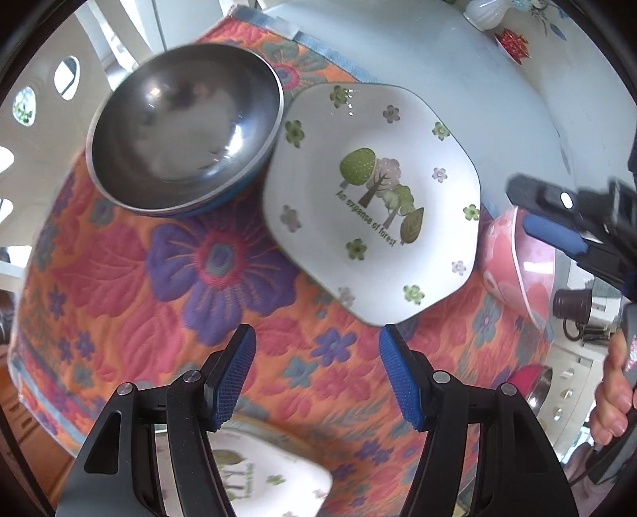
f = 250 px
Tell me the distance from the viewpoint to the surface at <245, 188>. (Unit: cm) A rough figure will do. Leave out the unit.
16
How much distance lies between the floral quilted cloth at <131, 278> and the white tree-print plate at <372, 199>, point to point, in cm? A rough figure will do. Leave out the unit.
19
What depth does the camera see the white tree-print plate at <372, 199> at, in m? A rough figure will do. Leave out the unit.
0.18
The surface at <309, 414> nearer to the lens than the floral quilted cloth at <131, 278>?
no
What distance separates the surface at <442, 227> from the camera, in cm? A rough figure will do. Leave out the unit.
19
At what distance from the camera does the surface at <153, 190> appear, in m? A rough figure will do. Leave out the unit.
0.13
